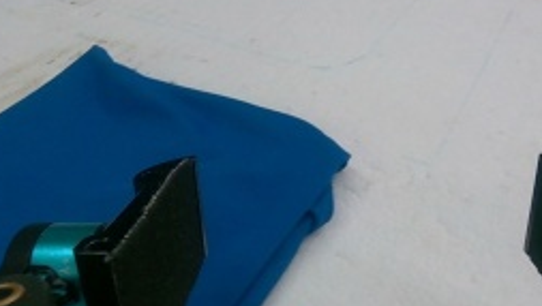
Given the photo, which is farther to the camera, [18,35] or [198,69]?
[18,35]

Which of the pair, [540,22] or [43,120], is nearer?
[43,120]

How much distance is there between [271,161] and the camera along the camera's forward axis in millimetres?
224

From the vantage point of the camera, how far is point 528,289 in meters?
0.166

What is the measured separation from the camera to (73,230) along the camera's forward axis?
8.5 cm

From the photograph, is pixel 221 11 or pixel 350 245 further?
pixel 221 11

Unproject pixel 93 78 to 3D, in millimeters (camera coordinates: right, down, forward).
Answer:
(-105, -44, 295)

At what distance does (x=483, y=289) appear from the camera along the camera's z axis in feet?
0.551

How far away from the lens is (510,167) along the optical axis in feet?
0.713

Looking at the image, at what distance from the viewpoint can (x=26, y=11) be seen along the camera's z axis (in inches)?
14.74

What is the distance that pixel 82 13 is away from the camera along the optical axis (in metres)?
0.369

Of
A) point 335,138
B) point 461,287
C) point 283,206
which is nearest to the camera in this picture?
point 461,287

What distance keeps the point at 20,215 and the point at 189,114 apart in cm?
9.3

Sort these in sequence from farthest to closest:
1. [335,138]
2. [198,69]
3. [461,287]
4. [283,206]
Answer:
[198,69], [335,138], [283,206], [461,287]

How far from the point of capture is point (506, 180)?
0.692ft

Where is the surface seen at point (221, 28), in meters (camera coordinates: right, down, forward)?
(-0.033, -0.087, 0.341)

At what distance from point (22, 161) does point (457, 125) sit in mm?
222

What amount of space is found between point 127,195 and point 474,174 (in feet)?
0.533

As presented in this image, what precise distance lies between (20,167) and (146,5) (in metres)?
0.186

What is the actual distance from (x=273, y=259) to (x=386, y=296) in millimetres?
46

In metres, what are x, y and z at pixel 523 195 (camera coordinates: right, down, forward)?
(0.117, 0.020, 0.203)

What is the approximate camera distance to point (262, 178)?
21.6cm

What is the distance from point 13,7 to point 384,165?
317 millimetres
